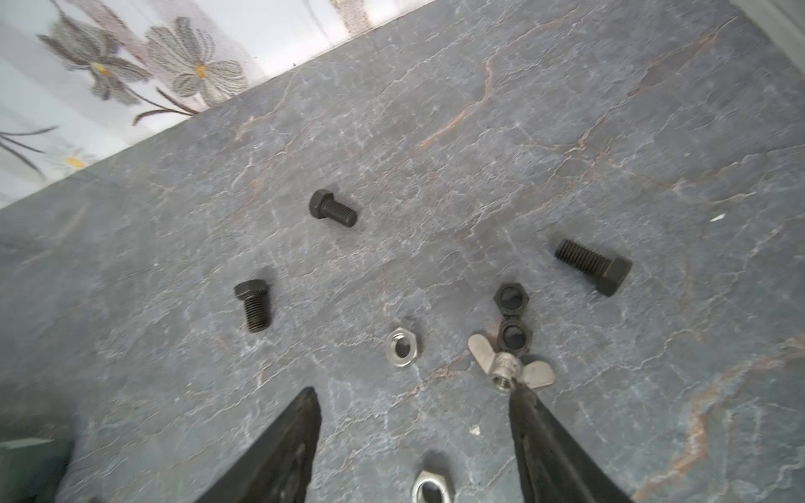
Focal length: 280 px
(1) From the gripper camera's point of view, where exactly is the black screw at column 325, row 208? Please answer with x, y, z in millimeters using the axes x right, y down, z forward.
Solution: (-77, -27, 253)
